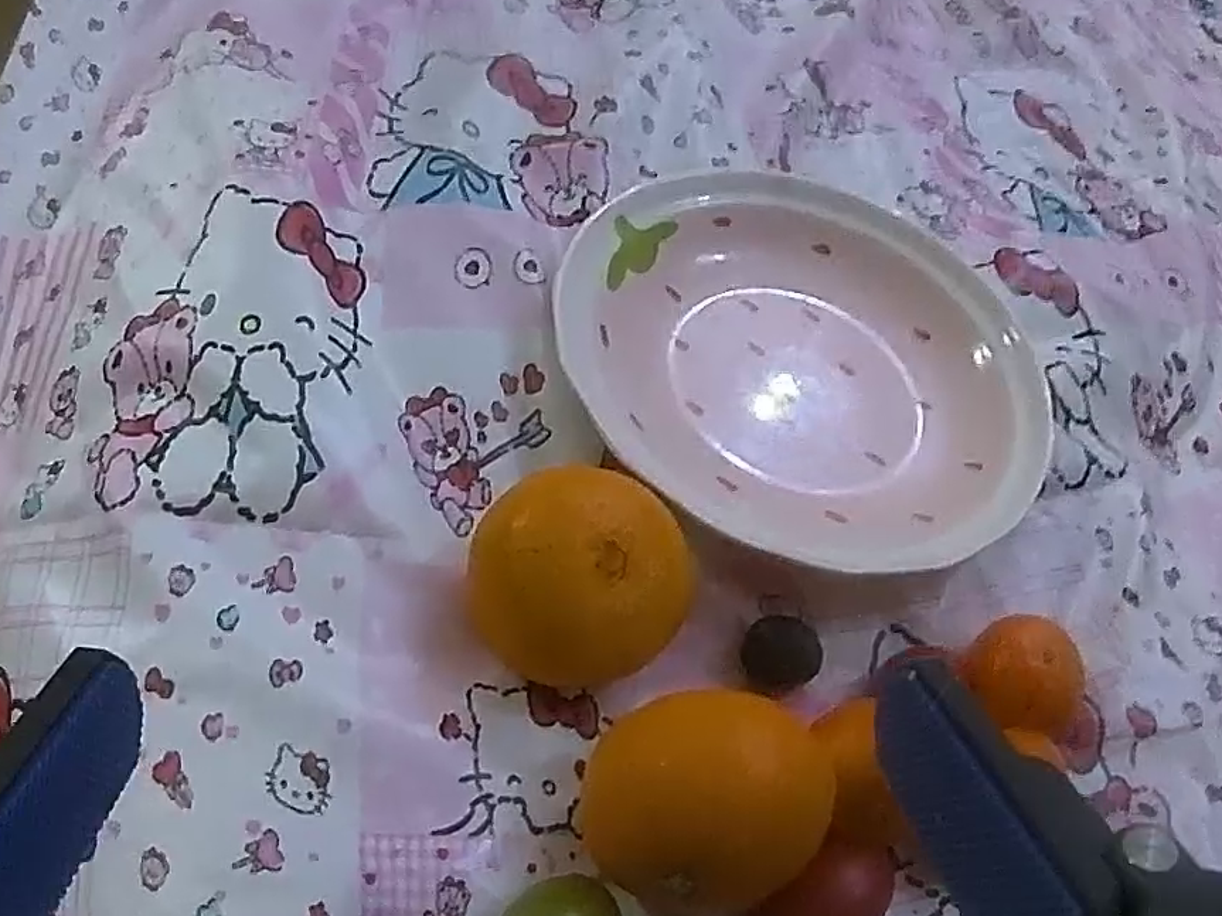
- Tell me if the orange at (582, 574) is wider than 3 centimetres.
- yes
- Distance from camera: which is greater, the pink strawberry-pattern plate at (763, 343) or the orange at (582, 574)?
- the pink strawberry-pattern plate
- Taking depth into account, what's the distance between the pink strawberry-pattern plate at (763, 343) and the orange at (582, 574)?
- about 15.9 centimetres
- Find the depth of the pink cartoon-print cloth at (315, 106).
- about 37.3 centimetres
